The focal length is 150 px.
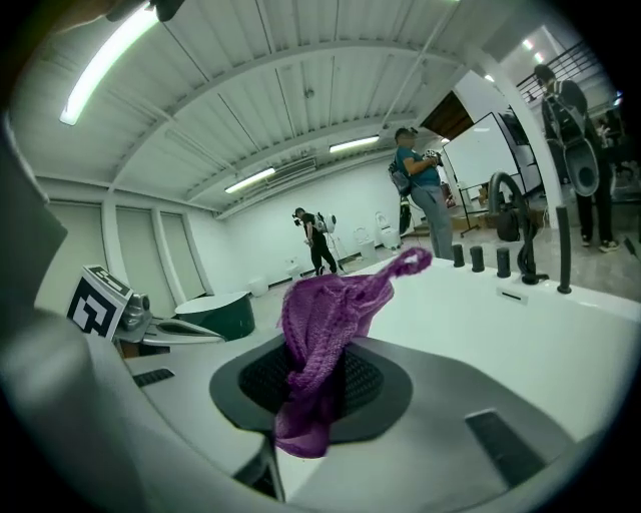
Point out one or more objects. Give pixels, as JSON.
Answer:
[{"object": "purple cloth", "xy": [323, 323]}]

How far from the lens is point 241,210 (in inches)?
174.03

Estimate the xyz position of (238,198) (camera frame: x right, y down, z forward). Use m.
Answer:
(-2.434, -1.766, 4.258)

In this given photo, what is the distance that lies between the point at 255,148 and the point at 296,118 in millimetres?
1001

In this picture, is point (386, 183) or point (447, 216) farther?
point (386, 183)

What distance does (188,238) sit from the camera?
3068 mm

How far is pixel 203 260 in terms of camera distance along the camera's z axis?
3238 mm

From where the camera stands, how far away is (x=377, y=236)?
4444 millimetres

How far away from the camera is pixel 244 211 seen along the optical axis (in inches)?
174.14

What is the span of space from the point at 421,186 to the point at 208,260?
4.454 metres

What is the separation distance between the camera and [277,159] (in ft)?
10.490

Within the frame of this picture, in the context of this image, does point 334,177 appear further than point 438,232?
Yes

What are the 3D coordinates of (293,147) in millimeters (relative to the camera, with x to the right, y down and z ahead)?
(-473, -2200, 2697)

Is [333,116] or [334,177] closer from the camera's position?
[333,116]

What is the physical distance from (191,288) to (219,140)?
3.073m

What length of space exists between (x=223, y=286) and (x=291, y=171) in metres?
3.520

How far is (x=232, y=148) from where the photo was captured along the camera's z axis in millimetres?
2261

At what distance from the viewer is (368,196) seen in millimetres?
4304
